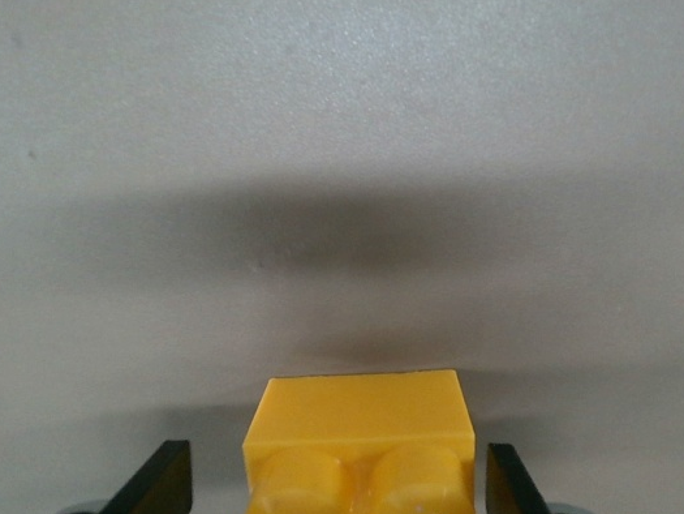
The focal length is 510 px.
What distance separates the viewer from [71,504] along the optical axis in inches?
7.40

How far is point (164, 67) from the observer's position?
14.7 centimetres

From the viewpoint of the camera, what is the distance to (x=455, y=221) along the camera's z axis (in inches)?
6.03

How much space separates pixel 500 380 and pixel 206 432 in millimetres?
103

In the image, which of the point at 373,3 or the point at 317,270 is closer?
the point at 373,3

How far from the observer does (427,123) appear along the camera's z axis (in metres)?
0.146

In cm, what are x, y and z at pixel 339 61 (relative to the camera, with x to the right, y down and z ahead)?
(-0.1, -5.5, 14.4)

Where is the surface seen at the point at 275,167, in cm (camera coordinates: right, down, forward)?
(-2.0, -2.7, 15.2)

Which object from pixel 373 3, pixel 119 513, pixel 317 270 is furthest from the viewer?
pixel 317 270

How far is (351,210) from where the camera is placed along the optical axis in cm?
15.4

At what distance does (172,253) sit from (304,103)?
0.062 metres

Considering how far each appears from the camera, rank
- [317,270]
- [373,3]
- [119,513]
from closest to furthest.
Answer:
1. [119,513]
2. [373,3]
3. [317,270]

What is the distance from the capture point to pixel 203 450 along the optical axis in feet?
0.586

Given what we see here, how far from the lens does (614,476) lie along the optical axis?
0.173m

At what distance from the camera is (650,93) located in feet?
0.461

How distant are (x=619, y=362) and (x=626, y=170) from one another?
0.064 meters

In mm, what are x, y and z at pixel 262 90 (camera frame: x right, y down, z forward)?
(-23, -48, 147)

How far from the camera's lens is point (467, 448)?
5.19 inches

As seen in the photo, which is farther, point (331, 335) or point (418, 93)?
point (331, 335)

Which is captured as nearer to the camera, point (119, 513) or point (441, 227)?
point (119, 513)

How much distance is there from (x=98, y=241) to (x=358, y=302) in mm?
83

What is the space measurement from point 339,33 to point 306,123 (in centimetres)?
2.6

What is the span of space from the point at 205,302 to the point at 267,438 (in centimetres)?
4.9
